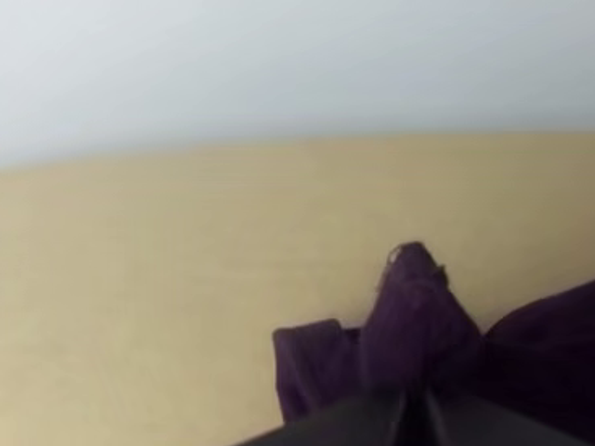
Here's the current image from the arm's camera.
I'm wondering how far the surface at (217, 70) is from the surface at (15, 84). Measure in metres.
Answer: 0.21 metres.
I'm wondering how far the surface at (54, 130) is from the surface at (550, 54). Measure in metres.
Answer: 0.49 metres.
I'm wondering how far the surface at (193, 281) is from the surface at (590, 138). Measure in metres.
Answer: 0.33 metres.
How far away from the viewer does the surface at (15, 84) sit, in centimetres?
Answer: 49 centimetres.
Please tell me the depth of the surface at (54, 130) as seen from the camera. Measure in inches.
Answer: 20 inches.
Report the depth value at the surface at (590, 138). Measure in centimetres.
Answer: 41 centimetres.
